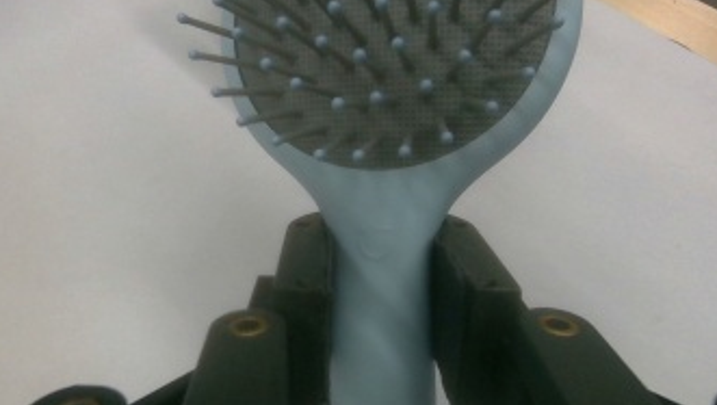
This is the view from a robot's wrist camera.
the hairbrush @ (386, 79) distance to camera: 85 millimetres
the surface at (683, 102) distance to camera: 271 millimetres
the surface at (531, 37) distance to camera: 82 millimetres
the surface at (713, 31) distance to camera: 349 millimetres
the surface at (191, 230) distance to camera: 197 millimetres
